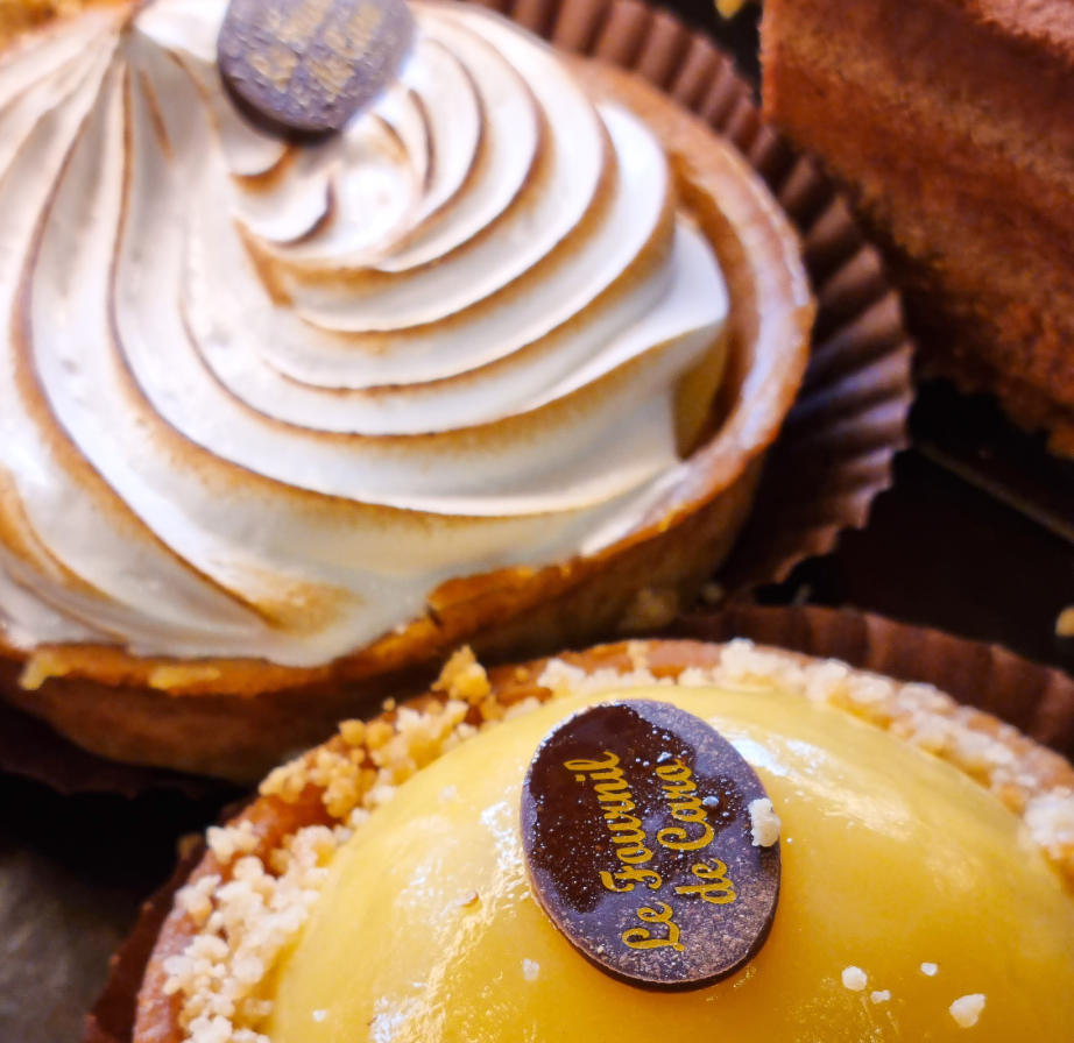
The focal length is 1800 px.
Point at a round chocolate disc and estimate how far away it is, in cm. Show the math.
Location: (650, 844)
Edge pixels: (583, 711), (718, 979)
Apparent size = √((718 − 583)² + (979 − 711)²) = 300 px
Physical size ≈ 2.7 cm
Depth = focal length × physical size / apparent size = 1800 × 2.7 / 300 = 16.2 cm
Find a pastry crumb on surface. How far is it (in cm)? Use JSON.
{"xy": [464, 678], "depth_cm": 19.0}
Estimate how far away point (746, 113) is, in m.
0.24
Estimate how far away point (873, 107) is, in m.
0.22
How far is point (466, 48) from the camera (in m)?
0.22
